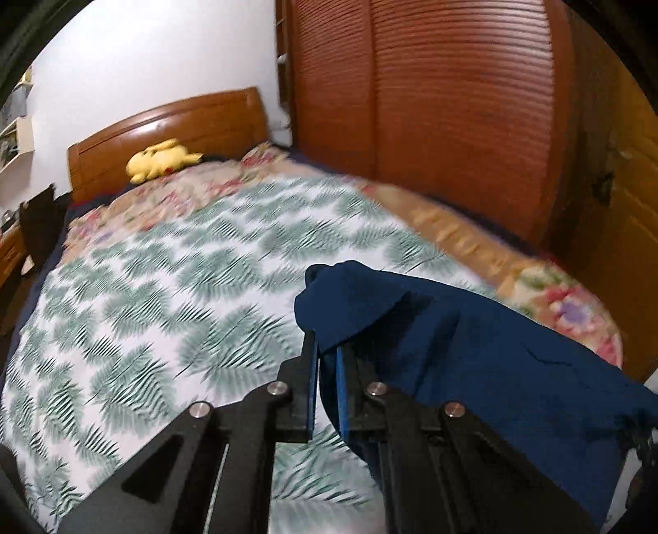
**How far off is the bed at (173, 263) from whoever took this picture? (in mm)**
~549 mm.

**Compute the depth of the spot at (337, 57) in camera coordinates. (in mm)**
~840 mm.

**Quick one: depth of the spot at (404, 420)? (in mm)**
~67 mm.

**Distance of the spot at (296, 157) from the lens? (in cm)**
~127.2 cm.

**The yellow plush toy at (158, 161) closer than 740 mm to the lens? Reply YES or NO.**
NO.

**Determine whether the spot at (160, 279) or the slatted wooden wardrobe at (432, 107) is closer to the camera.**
The spot at (160, 279).

